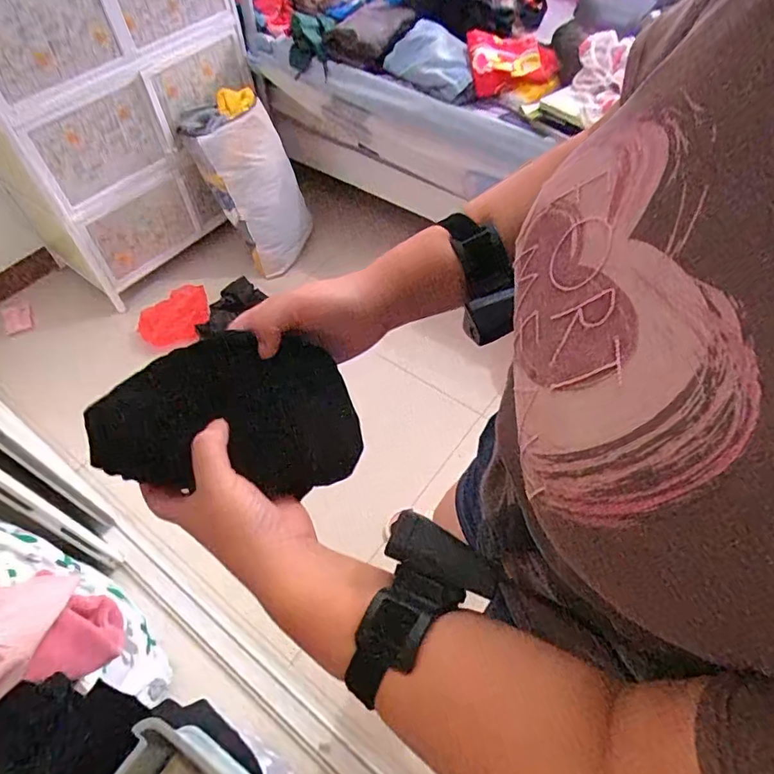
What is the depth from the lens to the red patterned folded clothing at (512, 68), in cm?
132.6
